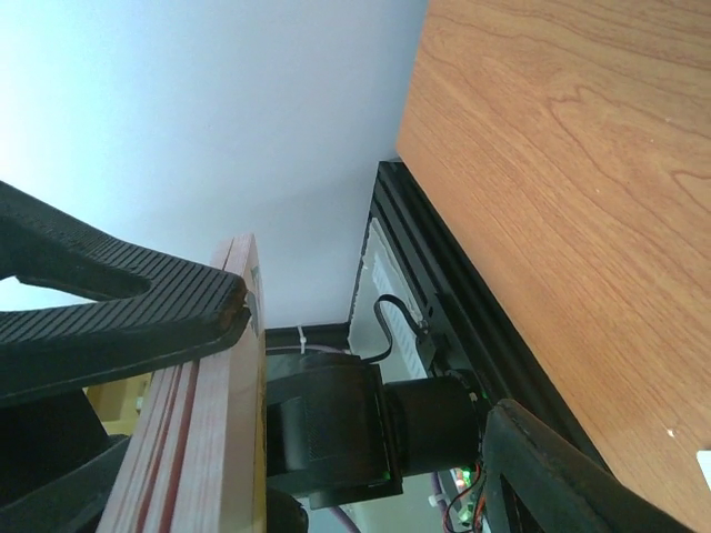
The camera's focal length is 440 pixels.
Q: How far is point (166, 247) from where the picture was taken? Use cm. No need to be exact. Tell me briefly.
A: About 52 cm from the camera.
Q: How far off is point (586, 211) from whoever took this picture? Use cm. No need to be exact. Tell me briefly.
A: Looks like 21 cm.
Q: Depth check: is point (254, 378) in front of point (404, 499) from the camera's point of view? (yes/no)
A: yes
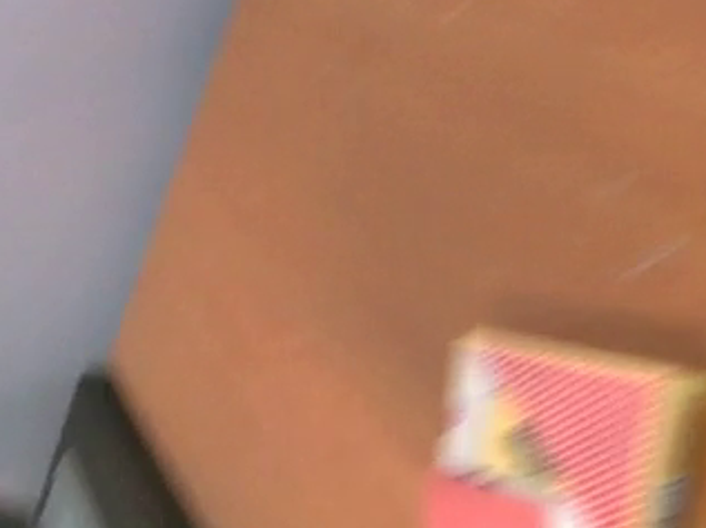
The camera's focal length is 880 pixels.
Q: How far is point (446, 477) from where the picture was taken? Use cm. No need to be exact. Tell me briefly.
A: About 32 cm from the camera.
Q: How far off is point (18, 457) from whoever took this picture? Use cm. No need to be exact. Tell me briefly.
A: Looks like 69 cm.
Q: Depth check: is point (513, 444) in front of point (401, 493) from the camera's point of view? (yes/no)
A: yes
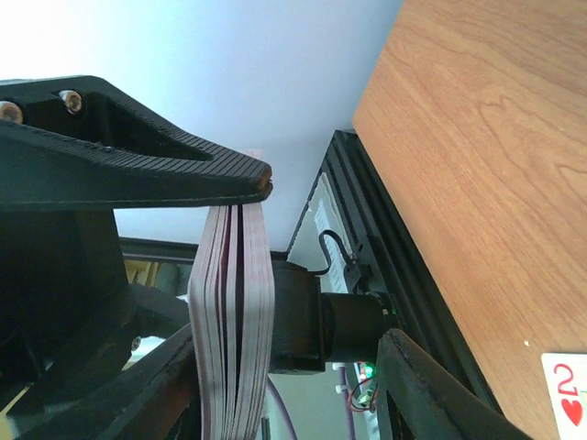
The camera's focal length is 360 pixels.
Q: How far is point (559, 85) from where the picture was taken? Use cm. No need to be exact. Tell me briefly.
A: About 21 cm from the camera.
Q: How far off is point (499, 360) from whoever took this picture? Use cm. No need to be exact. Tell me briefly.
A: Looks like 22 cm.
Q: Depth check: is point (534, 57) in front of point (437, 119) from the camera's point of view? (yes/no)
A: yes
